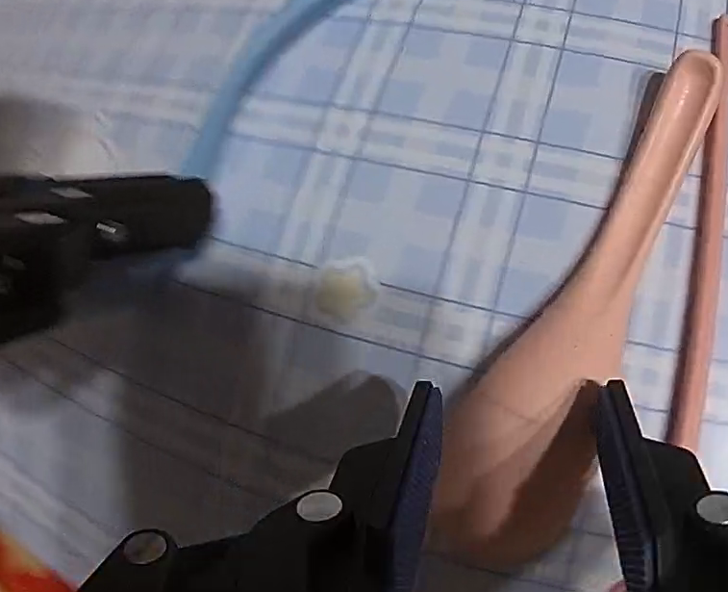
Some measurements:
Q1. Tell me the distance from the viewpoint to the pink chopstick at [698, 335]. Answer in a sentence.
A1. From the lens, the pink chopstick at [698, 335] is about 0.133 meters away.

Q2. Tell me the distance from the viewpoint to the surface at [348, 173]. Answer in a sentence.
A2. From the lens, the surface at [348, 173] is about 0.174 meters away.

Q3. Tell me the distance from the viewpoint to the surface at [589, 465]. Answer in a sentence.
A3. From the lens, the surface at [589, 465] is about 0.133 meters away.

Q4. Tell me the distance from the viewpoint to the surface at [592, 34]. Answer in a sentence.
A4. From the lens, the surface at [592, 34] is about 0.162 meters away.

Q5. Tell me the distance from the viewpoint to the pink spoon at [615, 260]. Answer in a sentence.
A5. From the lens, the pink spoon at [615, 260] is about 0.141 meters away.

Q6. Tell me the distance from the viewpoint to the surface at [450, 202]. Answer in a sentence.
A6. From the lens, the surface at [450, 202] is about 0.163 meters away.

